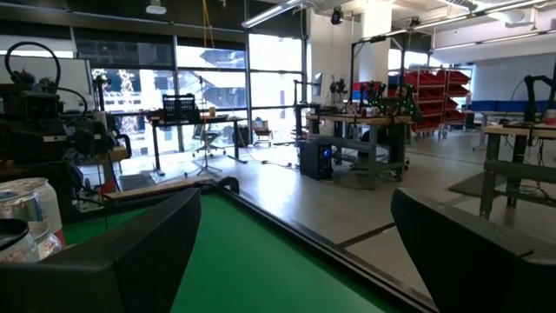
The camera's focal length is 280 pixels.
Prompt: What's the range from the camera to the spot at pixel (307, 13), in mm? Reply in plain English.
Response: The distance from the camera to the spot at pixel (307, 13) is 4823 mm.

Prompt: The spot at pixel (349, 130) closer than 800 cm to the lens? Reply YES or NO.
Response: YES

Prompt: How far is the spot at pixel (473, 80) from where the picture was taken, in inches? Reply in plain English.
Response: In camera coordinates, the spot at pixel (473, 80) has a depth of 198.7 in.

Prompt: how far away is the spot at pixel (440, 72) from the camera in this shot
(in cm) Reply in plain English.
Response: The spot at pixel (440, 72) appears at a camera distance of 437.7 cm.

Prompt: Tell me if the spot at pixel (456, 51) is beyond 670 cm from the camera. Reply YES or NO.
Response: NO

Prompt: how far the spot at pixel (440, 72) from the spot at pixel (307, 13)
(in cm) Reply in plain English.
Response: The 3D distance between the spot at pixel (440, 72) and the spot at pixel (307, 13) comes to 238.7 cm.

